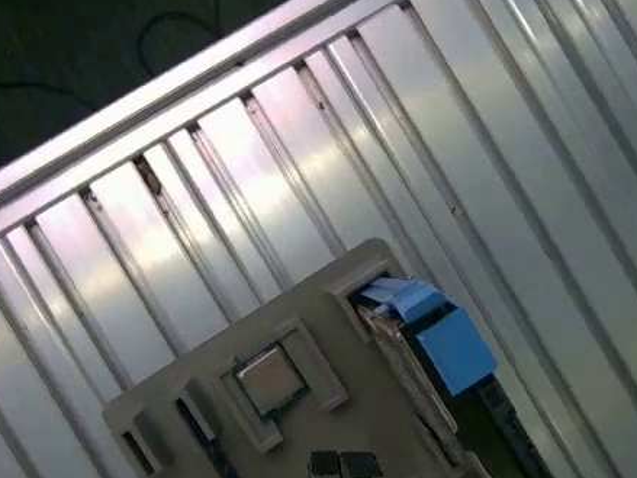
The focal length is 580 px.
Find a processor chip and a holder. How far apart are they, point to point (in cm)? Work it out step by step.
Processor chip: at (264, 379), depth ≈ 34.9 cm
Holder: at (344, 301), depth ≈ 32.3 cm
Difference in the image plane ≈ 6.8 cm
Depth difference = 34.9 - 32.3 = 2.6 cm
Distance = sqrt(difference in the image plane^2 + depth difference^2) = sqrt(6.8^2 + 2.6^2) = 7.3 cm
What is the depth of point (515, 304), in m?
0.37
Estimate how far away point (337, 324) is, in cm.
35.8
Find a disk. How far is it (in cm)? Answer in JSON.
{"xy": [449, 347], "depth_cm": 21.0}
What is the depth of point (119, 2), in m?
1.19
